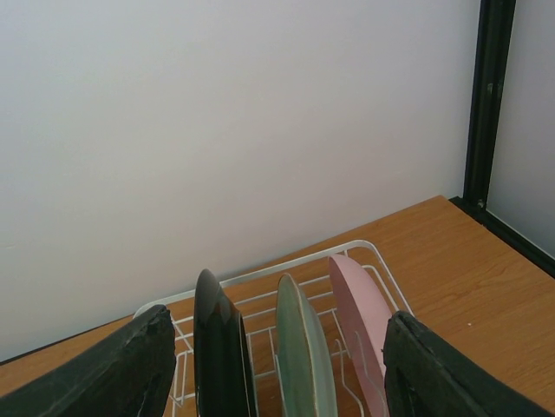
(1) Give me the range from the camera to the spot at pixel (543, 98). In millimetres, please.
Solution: 446
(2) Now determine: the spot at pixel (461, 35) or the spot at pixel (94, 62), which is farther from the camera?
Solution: spot at pixel (461, 35)
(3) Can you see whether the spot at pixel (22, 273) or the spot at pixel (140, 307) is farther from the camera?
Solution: spot at pixel (140, 307)
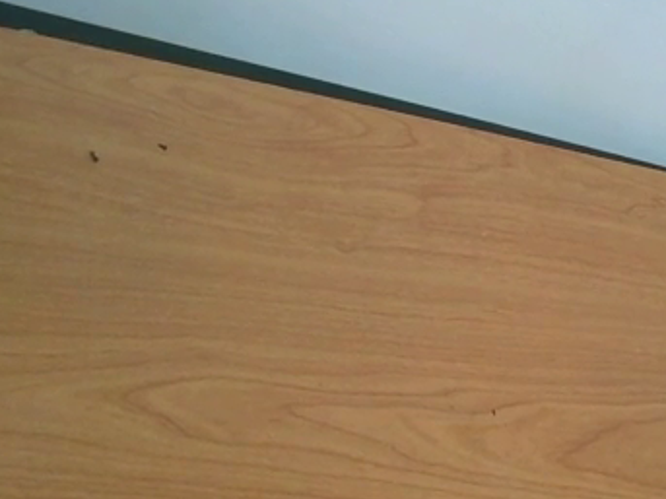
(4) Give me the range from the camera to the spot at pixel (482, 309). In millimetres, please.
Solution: 394
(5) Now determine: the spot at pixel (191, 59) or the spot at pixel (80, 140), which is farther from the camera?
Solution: spot at pixel (191, 59)
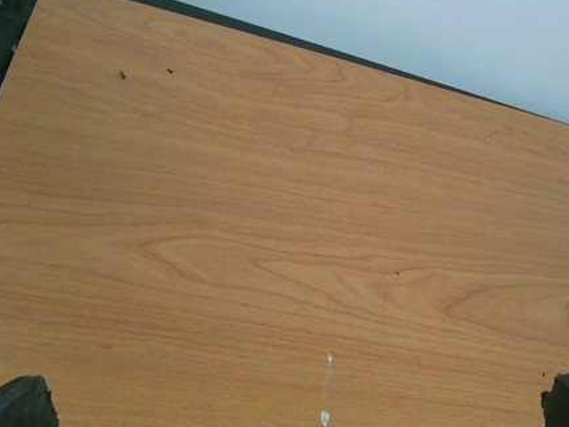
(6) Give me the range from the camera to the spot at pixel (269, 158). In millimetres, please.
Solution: 366
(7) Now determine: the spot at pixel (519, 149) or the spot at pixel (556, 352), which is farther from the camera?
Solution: spot at pixel (519, 149)
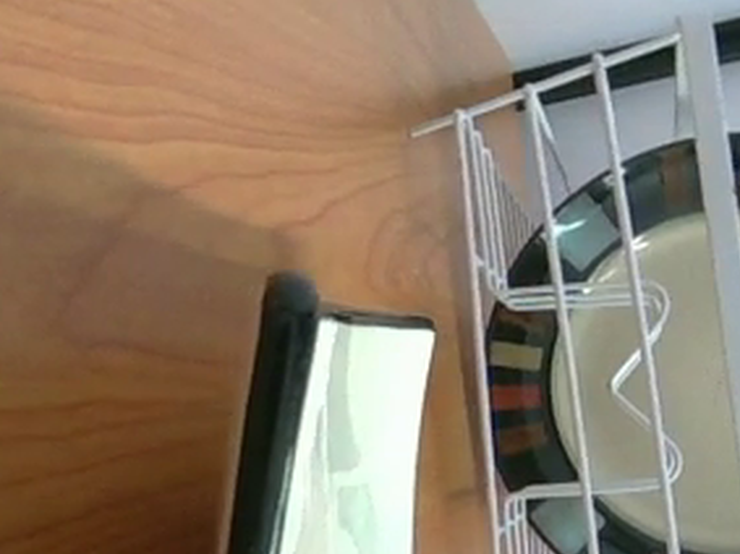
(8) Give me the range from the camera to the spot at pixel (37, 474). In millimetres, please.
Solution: 145
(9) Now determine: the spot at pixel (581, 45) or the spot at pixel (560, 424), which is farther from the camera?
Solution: spot at pixel (581, 45)
